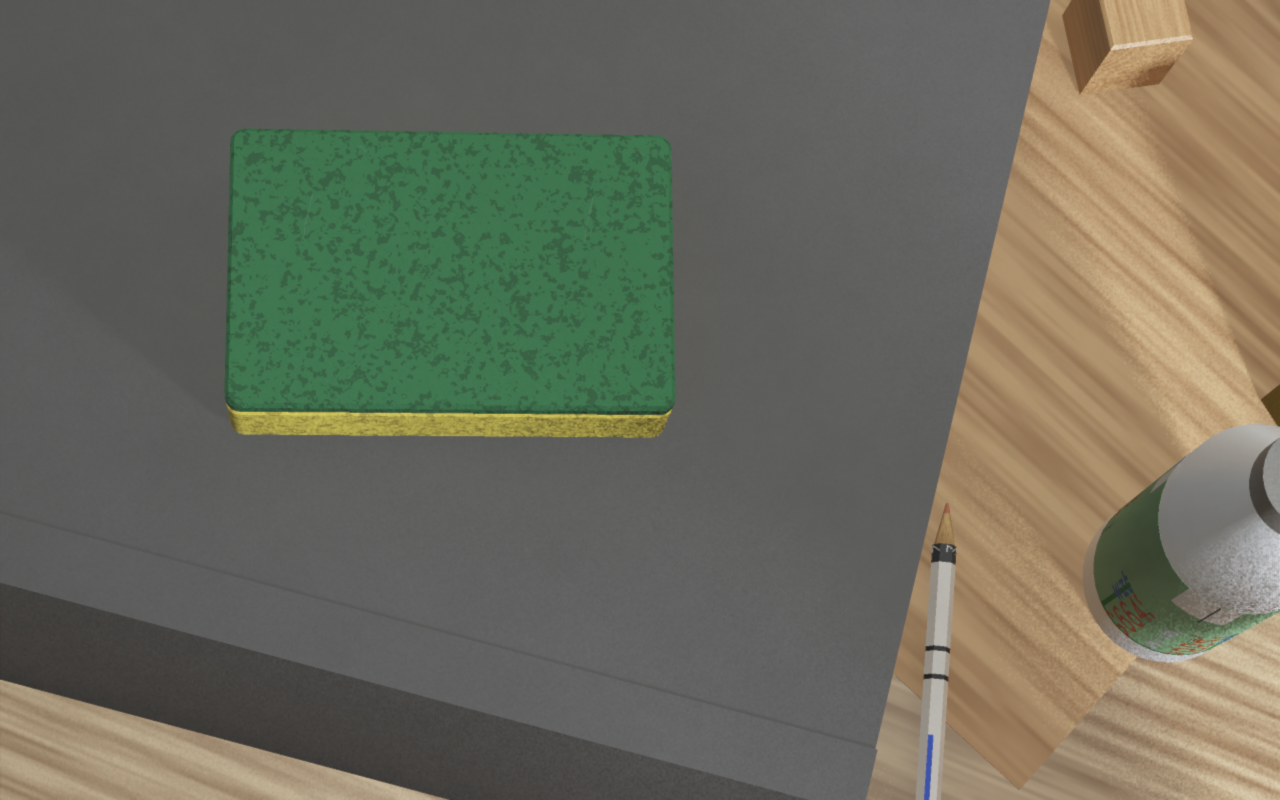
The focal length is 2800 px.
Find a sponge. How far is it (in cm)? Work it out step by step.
Position in the image: (449, 284)
Opposite edges: (227, 281), (673, 288)
Size in the image = √((673 - 227)² + (288 - 281)²) = 446 px
Actual size ≈ 10.7 cm
Depth = focal length · actual size / size in the image = 2800 · 10.7 / 446 = 67.2 cm
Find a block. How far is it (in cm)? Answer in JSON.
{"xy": [1125, 41], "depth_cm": 91.7}
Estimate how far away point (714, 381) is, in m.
0.70
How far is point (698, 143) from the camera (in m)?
0.72
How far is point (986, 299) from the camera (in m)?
0.94
